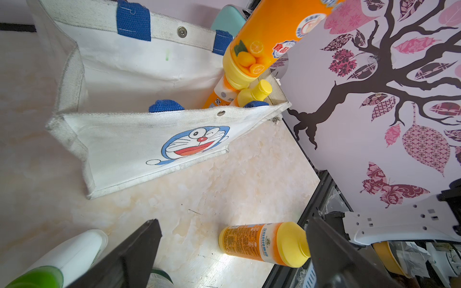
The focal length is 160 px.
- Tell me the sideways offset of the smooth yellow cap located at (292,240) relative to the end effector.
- 83 mm to the right.
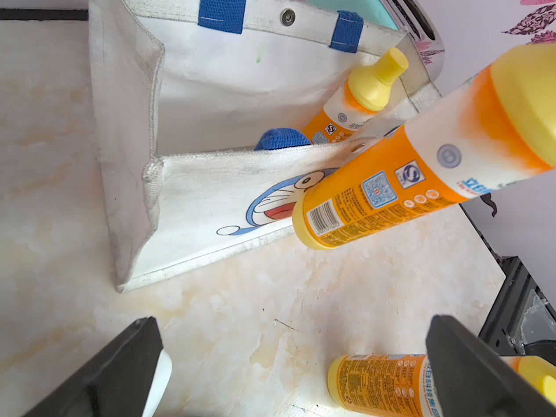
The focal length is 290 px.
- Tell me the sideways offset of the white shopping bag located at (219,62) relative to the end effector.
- 64 mm to the left.
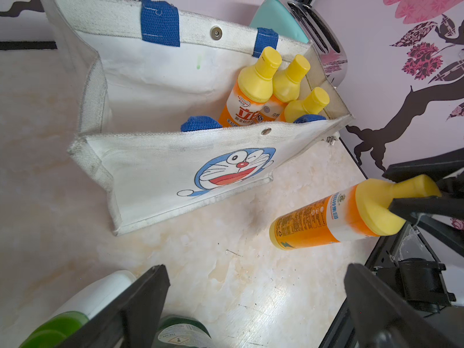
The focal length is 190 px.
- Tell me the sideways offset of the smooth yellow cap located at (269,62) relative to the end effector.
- 18 mm to the right.
